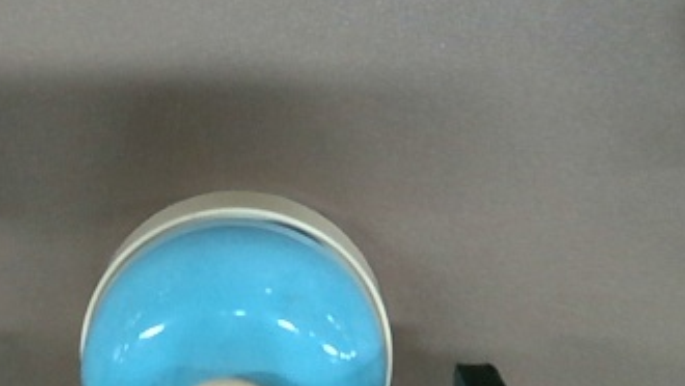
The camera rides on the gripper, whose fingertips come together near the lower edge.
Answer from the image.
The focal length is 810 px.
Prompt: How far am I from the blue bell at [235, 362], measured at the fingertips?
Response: 31 millimetres.

